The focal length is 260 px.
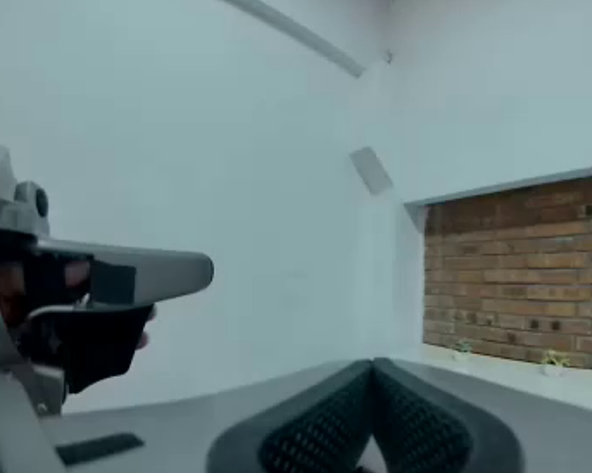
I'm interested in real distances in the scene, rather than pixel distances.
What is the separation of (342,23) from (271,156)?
91.6 centimetres

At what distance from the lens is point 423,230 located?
1.16m

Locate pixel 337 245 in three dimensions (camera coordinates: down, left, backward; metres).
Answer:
(0.042, -0.176, -1.117)

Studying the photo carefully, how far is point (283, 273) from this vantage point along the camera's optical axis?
1.00 meters

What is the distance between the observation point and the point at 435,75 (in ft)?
3.30

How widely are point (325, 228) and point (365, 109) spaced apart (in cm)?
61.7

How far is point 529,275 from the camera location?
27.31 inches

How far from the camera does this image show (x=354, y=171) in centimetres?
119.7

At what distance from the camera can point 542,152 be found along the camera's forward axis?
1.900ft

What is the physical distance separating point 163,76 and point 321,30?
0.79 m

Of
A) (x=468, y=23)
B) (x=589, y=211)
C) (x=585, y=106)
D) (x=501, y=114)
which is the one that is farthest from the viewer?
(x=468, y=23)

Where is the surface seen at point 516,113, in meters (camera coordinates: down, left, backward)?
(-0.457, -0.767, -0.659)

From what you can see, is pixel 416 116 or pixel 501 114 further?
pixel 416 116

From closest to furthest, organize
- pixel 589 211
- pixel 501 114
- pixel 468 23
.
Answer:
1. pixel 589 211
2. pixel 501 114
3. pixel 468 23

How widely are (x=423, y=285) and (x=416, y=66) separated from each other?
1.15m

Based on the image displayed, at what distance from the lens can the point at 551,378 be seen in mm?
488

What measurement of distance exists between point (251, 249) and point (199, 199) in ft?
0.80

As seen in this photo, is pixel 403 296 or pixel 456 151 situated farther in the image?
pixel 403 296

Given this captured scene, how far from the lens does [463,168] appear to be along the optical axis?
850 mm

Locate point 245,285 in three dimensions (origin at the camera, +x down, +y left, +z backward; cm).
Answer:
(17.1, 17.8, -93.2)

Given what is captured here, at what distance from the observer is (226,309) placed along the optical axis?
0.89 metres

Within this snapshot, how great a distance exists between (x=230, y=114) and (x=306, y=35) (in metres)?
0.60

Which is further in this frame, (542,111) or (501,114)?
(501,114)
